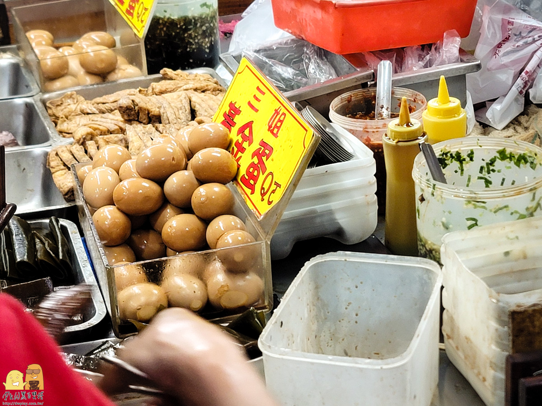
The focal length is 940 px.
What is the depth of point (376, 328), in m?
0.985
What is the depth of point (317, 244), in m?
1.175
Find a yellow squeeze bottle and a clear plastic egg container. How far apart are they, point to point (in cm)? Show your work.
Yellow squeeze bottle: at (401, 182), depth ≈ 107.7 cm
Clear plastic egg container: at (190, 265), depth ≈ 99.6 cm
Gap in the image plane ≈ 25.1 cm
Depth gap = 107.7 - 99.6 = 8.1 cm
Distance = sqrt(gap in the image plane^2 + depth gap^2) = sqrt(25.1^2 + 8.1^2) = 26.4 cm
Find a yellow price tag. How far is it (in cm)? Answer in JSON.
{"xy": [262, 137], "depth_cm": 108.3}
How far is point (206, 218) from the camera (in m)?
1.062
